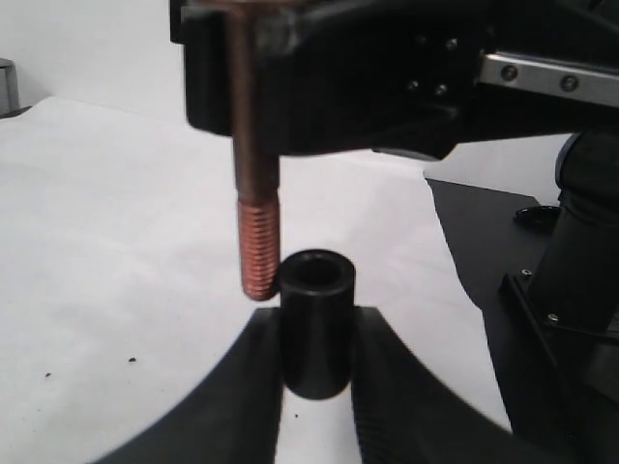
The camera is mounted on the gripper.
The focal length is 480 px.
**Would the black sleeve @ <316, 333> be more than 8 cm from the camera in this shot?**
Yes

**Would the surface at <93, 227> be more than 18 cm from the camera in this shot?**
Yes

**Would the surface at <445, 290> be more than 25 cm from the camera in this shot?**
Yes

**Would the surface at <448, 223> be more than 30 cm from the camera in this shot?**
Yes

